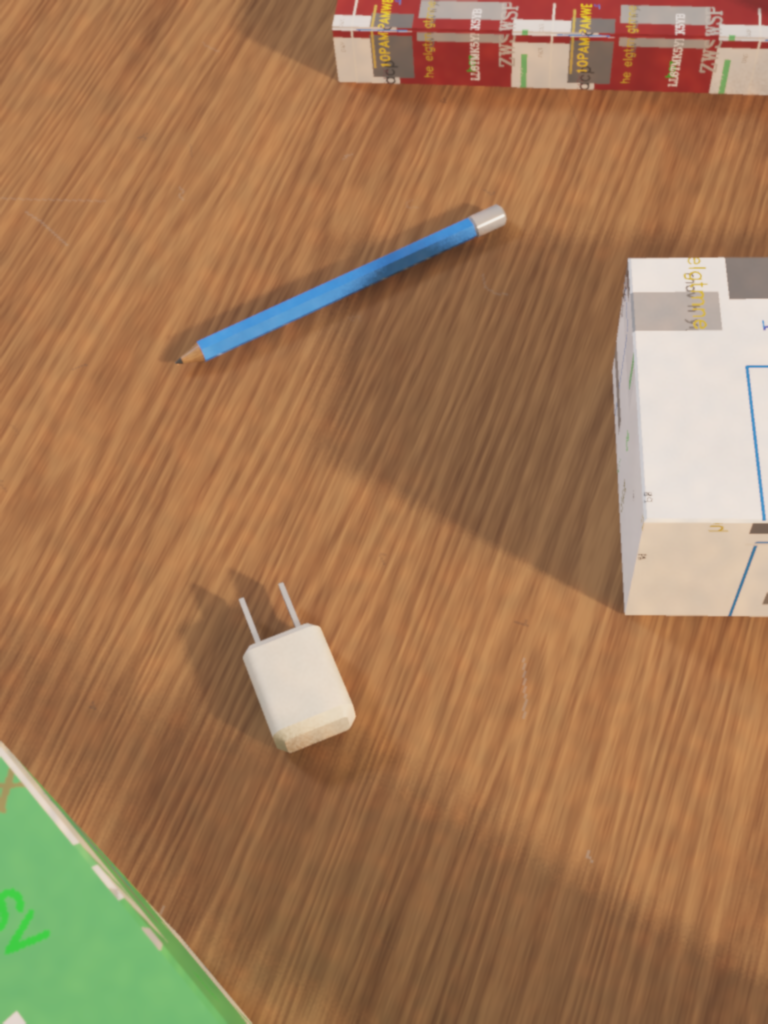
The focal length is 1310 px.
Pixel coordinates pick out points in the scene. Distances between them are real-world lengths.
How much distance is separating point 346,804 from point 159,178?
0.26 metres

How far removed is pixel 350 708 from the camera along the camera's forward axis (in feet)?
1.22

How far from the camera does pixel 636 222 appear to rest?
0.47 metres

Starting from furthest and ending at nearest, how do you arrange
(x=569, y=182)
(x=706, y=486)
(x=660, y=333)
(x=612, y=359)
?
(x=569, y=182) → (x=612, y=359) → (x=660, y=333) → (x=706, y=486)

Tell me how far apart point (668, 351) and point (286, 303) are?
0.14 m

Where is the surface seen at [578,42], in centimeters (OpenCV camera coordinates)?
(7.3, -17.5, 48.8)

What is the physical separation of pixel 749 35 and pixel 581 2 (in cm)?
6.4

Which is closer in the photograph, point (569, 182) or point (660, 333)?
point (660, 333)

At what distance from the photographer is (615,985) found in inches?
13.46

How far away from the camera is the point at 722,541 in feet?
1.16

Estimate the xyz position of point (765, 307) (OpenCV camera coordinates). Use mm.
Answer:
(110, -59, 377)

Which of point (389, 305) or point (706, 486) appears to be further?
point (389, 305)

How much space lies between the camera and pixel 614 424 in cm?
42.9

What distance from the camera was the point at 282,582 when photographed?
0.40 m

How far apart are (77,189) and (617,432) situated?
22.9 cm

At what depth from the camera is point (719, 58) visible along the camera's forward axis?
1.598ft

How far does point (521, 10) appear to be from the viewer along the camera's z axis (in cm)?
49.4

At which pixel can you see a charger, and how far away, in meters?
[297,684], 0.374 meters
